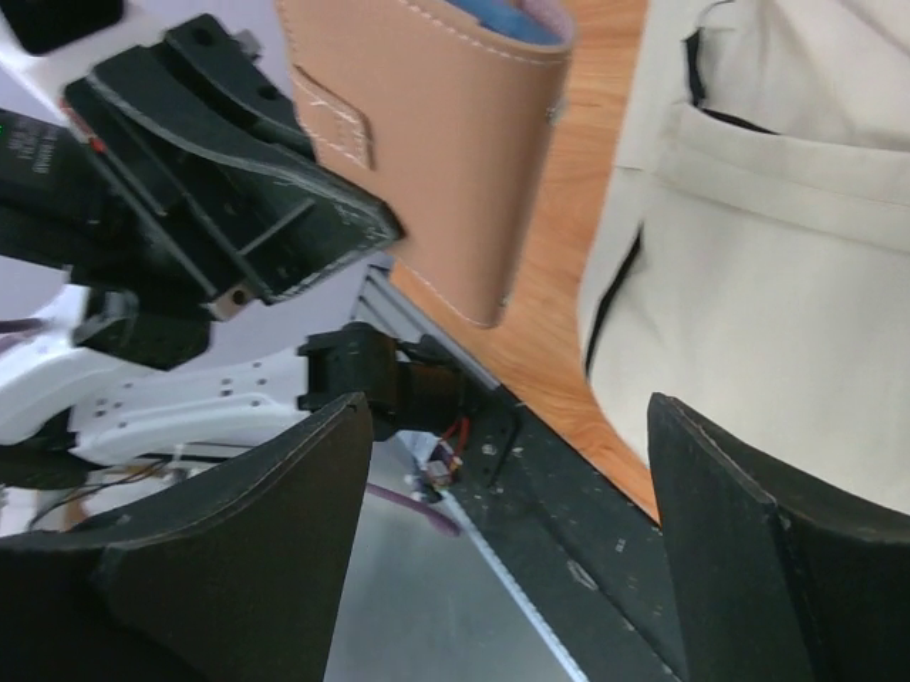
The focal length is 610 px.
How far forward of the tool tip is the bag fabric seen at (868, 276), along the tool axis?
0.095 m.

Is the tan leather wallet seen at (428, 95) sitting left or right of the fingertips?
Left.

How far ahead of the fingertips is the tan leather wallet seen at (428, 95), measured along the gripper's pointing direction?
0.047 m.

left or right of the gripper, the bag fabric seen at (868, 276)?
Right.

